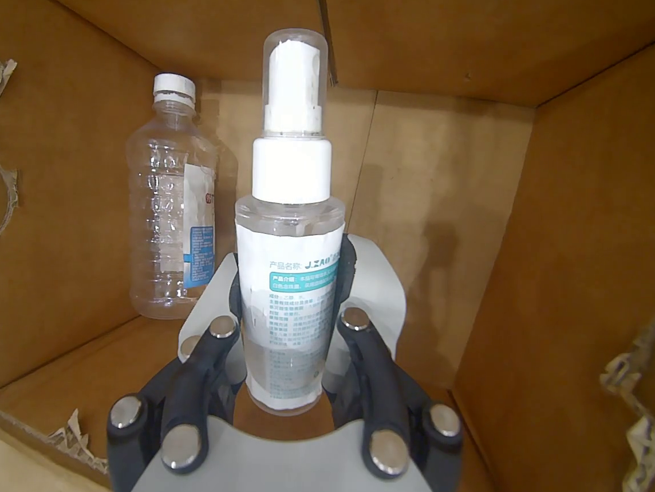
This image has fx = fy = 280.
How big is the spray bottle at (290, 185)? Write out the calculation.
Real span ≈ 14.1 cm
Edge pixels: (290, 29), (290, 414)
Span in the image = 414 - 29 = 385 px
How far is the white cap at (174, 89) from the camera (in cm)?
18.9
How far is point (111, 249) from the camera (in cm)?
20.4
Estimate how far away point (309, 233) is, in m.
0.086
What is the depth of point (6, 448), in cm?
12.3
